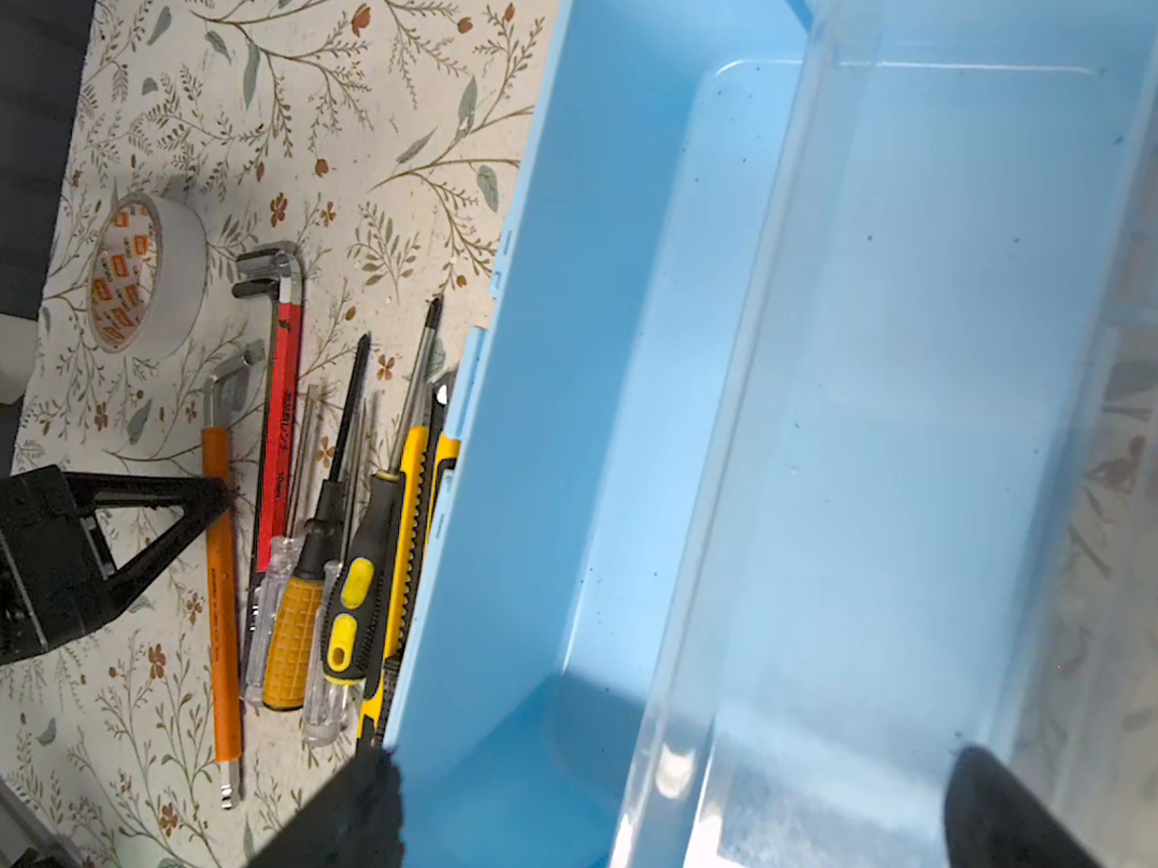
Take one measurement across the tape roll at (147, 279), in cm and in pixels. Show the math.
Real size ≈ 8.8 cm
Edges: (133, 356), (163, 198)
Apparent size = √((163 − 133)² + (356 − 198)²) = 161 px
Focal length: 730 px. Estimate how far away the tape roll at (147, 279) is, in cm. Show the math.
Depth = focal length × real size / apparent size = 730 × 8.8 / 161 = 39.9 cm
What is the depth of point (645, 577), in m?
0.255
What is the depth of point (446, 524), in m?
0.210
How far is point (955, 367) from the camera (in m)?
0.209
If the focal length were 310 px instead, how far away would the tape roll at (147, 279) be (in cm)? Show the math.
Depth = focal length × real size / apparent size = 310 × 8.8 / 161 = 16.9 cm
